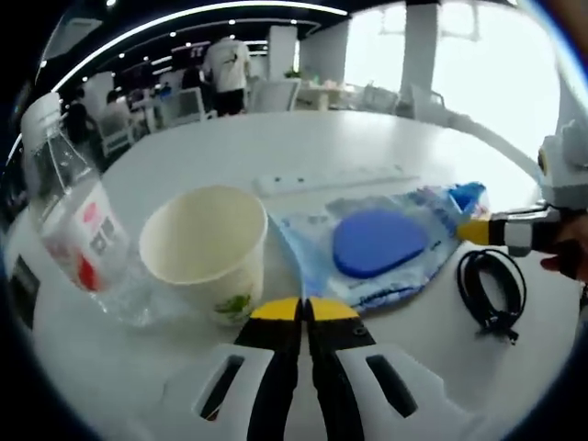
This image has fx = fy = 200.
1. The white table at (276, 138) is how far from the paper cup at (207, 248)? (Unit: cm)
around 35.7 cm
2. Guess how far the paper cup at (207, 248) is from the lens. (Unit: cm)
around 12.3 cm
3. Can you estimate how far the white power strip at (335, 179) is from the spot at pixel (384, 303)? (Unit: cm)
around 19.3 cm
4. Between the spot at pixel (292, 269) and the spot at pixel (291, 241), how far is it? (Unit: cm)
around 2.4 cm
5. What's the z-distance of the white table at (276, 138) from the camera? (Unit: cm)
around 42.0 cm
6. Quick one: depth of the white power strip at (335, 179)? (Unit: cm)
around 27.9 cm
7. The spot at pixel (201, 180) closer than the spot at pixel (291, 241)?
no
